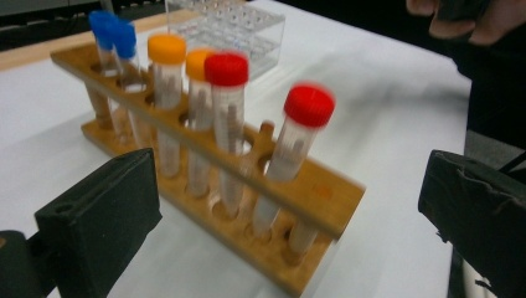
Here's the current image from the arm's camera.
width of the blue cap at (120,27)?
0.014 meters
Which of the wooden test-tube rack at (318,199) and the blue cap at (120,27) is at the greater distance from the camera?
the blue cap
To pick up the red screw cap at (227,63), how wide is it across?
0.019 meters
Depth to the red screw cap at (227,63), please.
0.120 meters
